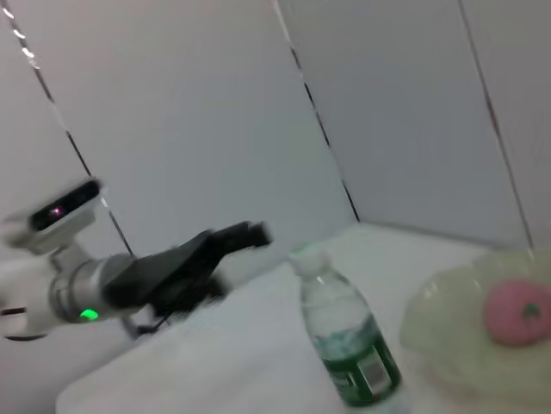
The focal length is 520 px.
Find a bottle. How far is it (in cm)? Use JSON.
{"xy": [341, 327], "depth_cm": 43.0}
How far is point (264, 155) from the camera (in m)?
0.93
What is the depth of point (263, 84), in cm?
91.6
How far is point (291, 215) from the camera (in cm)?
96.4
